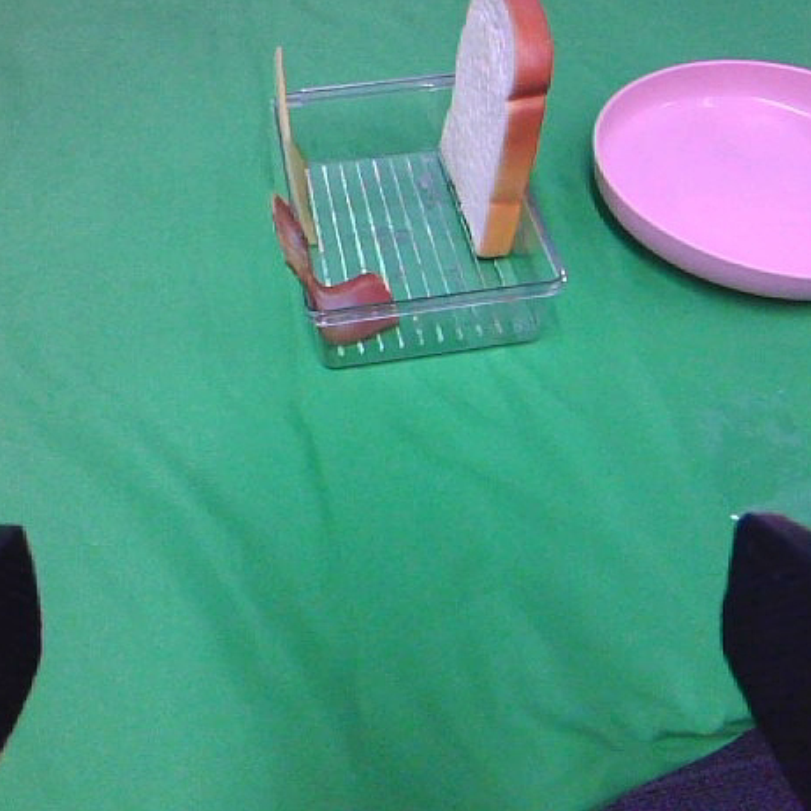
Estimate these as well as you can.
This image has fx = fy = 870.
Operator: What lateral correction lines the TCP up with the bread slice?
Robot: right: 6.7 centimetres
Operator: image from the wrist: is it up or down to get on the bread slice
Robot: up
Operator: How far does the TCP still need to travel forward to reach the level of the bread slice?
Robot: 36.3 centimetres
